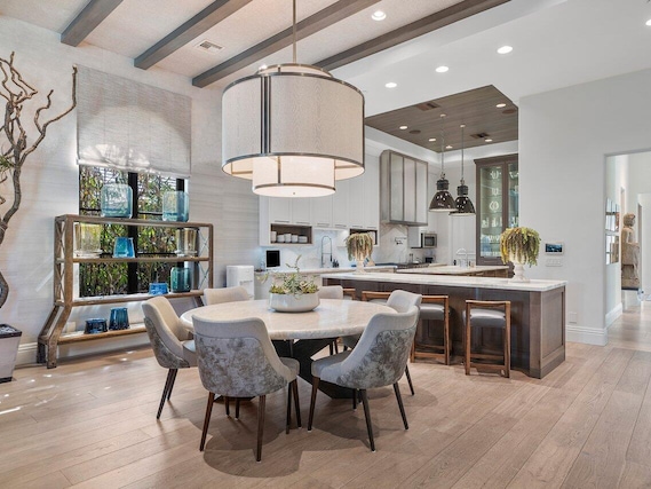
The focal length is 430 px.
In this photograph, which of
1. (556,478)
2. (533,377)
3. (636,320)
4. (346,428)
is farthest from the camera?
(636,320)

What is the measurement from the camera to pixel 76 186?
183 inches

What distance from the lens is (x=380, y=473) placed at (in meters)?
2.20

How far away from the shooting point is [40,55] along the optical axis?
446 centimetres

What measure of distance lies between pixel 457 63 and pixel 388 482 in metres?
4.00

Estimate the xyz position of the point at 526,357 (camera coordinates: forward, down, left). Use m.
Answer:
(3.95, 1.06, -1.88)

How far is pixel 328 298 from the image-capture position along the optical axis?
13.7 ft

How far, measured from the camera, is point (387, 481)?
2122 millimetres

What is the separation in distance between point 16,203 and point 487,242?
788 centimetres

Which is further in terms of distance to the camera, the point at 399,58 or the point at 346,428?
the point at 399,58

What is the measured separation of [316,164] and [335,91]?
0.66 meters

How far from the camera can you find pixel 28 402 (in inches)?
130

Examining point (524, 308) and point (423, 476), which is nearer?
point (423, 476)

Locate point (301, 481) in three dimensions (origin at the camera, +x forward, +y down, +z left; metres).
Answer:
(2.14, 1.18, 0.12)

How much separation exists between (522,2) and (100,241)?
471 cm

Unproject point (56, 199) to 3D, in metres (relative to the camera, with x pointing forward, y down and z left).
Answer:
(4.54, -0.46, 2.79)

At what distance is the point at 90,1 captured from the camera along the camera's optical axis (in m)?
3.95

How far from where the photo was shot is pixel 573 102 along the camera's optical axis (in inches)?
203

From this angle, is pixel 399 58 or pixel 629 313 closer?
pixel 399 58

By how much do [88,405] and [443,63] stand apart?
4.46 meters

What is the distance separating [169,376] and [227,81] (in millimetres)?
3980

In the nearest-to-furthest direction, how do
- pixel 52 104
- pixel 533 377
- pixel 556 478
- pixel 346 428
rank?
pixel 556 478
pixel 346 428
pixel 533 377
pixel 52 104

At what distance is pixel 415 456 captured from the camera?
7.77ft
